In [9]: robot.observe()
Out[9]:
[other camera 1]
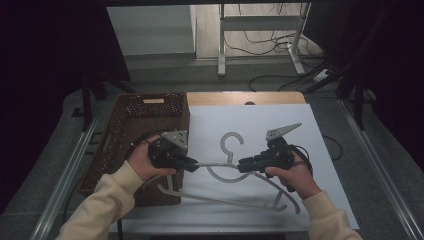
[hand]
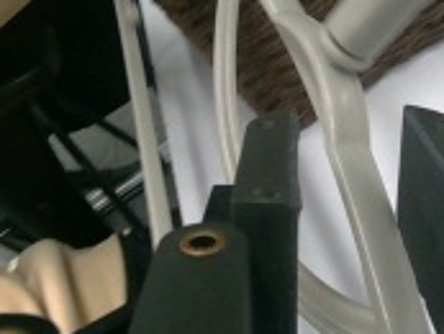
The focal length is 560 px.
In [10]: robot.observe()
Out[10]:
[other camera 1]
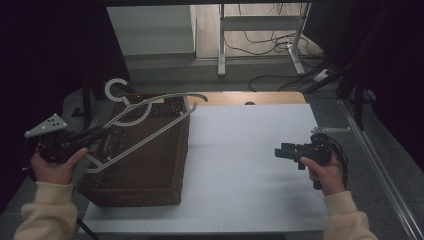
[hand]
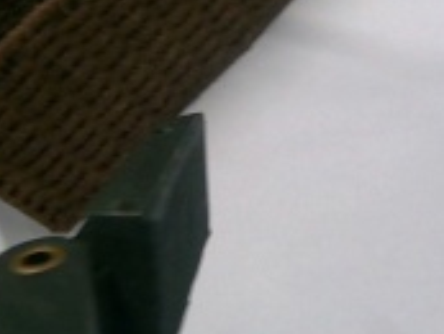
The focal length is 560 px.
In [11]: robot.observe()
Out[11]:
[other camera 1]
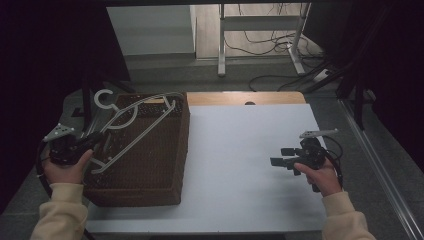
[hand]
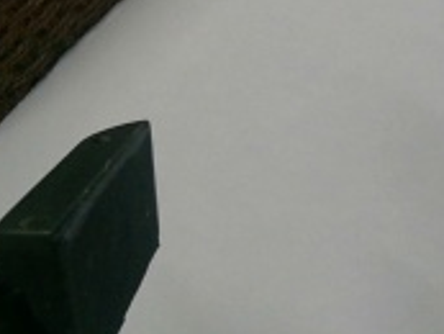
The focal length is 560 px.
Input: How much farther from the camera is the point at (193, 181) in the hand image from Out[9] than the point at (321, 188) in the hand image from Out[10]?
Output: 8.6 cm.
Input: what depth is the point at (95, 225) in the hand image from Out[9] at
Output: Approximately 55.6 cm.
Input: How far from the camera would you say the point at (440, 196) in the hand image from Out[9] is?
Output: Approximately 8.1 cm.
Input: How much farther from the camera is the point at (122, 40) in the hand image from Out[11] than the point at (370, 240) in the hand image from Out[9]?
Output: 24.5 cm.
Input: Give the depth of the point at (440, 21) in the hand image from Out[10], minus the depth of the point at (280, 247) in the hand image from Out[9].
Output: 22.5 cm.
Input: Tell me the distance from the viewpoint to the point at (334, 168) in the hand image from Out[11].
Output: Approximately 22.5 cm.
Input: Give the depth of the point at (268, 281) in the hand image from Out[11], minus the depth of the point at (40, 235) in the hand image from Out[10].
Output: -22.2 cm.
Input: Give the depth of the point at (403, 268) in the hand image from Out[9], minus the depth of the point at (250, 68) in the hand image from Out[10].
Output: -29.6 cm.
